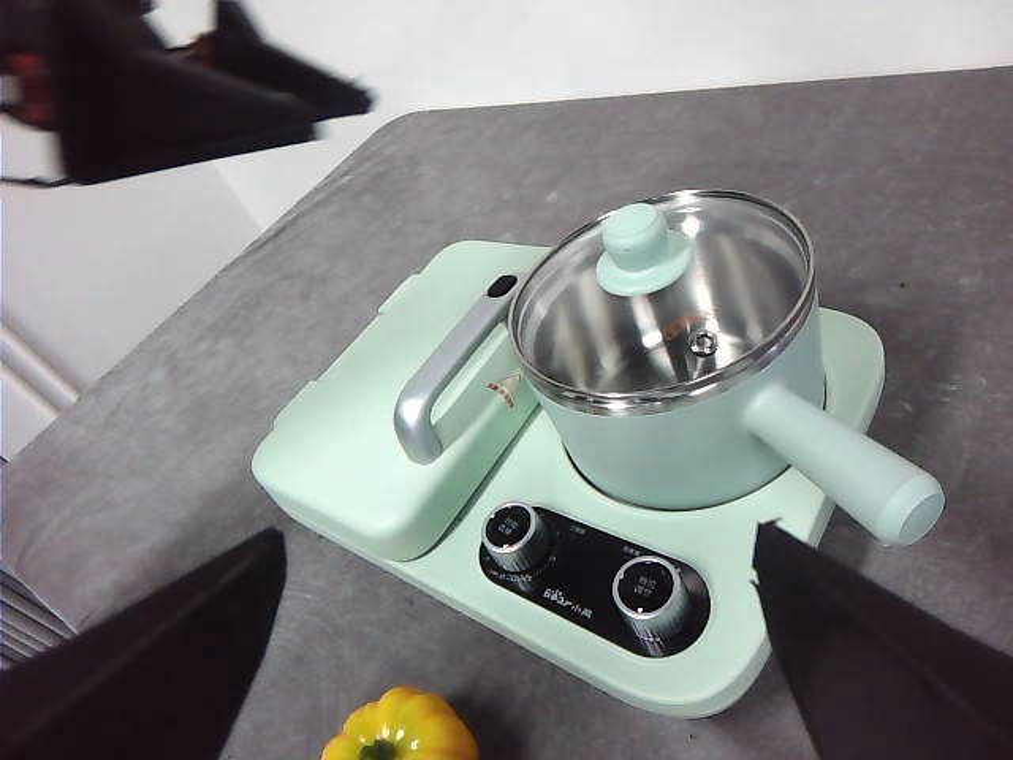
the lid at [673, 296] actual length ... 15.5 cm.
